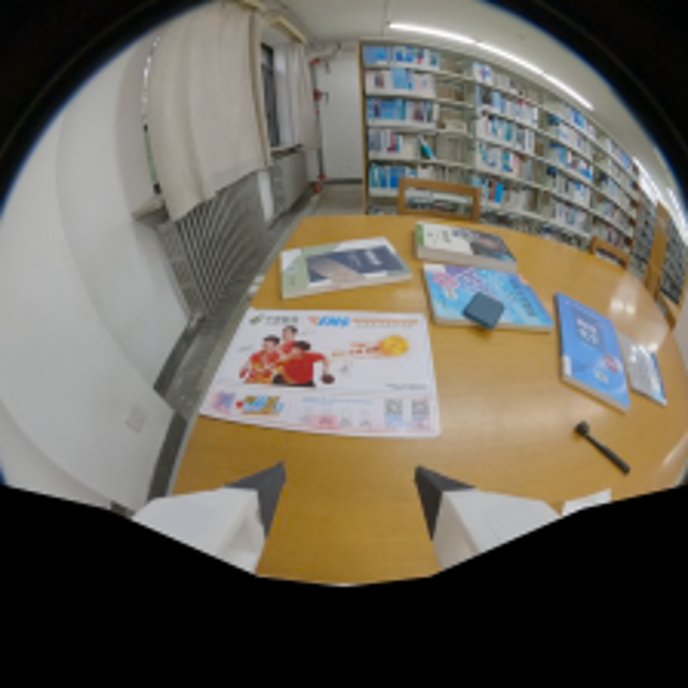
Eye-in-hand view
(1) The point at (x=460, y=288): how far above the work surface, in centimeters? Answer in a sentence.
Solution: Its height is 1.5 centimetres.
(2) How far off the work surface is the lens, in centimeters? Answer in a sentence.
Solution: The camera is at 29.7 centimetres.
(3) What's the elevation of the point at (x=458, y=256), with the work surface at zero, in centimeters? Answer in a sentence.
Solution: It's 2.3 centimetres up.
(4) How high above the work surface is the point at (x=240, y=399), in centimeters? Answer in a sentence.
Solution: Its height is 0.0 centimetres.
